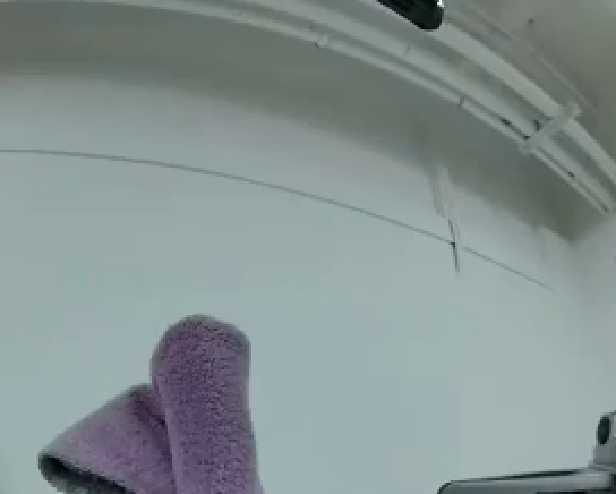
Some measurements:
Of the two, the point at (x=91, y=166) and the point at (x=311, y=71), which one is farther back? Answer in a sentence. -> Comparing the point at (x=311, y=71) and the point at (x=91, y=166), the more distant object is the point at (x=311, y=71).
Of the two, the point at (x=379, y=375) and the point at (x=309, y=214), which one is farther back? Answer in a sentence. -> Comparing the point at (x=309, y=214) and the point at (x=379, y=375), the more distant object is the point at (x=309, y=214).
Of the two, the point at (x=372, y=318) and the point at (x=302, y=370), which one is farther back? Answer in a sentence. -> Comparing the point at (x=302, y=370) and the point at (x=372, y=318), the more distant object is the point at (x=372, y=318).
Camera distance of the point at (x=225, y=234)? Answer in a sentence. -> The scene depth at the point at (x=225, y=234) is 1.20 meters.
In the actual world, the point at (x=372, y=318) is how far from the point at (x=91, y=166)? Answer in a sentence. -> The point at (x=91, y=166) lies at a distance from the point at (x=372, y=318) of about 1.17 meters.
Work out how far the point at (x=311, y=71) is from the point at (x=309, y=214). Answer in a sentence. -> As the crow flies, the point at (x=311, y=71) to the point at (x=309, y=214) is 1.02 meters.
